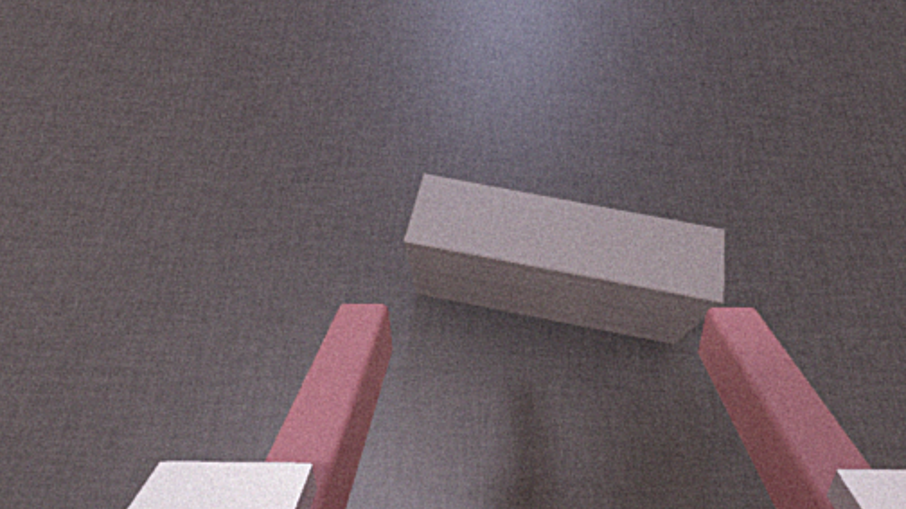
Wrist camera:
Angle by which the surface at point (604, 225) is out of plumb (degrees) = 90
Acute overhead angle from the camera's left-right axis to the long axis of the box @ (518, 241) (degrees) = 13
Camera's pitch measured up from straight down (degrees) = 25
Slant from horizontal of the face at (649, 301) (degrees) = 90
